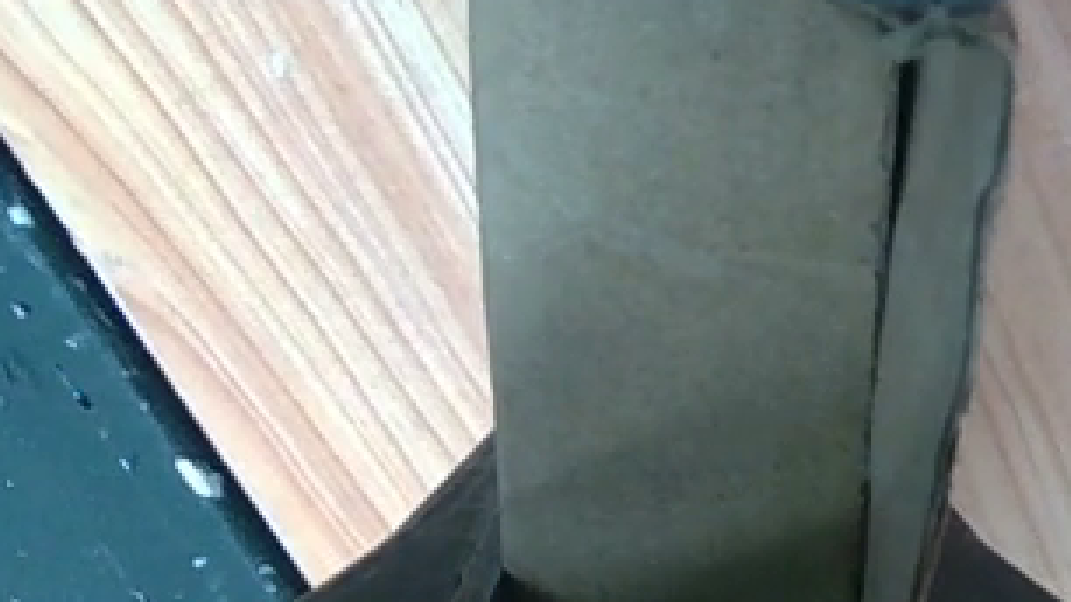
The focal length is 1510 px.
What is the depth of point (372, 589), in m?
0.098
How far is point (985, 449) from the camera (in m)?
0.195
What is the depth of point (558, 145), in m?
0.083
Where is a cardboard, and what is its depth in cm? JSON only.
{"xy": [726, 267], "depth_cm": 8.4}
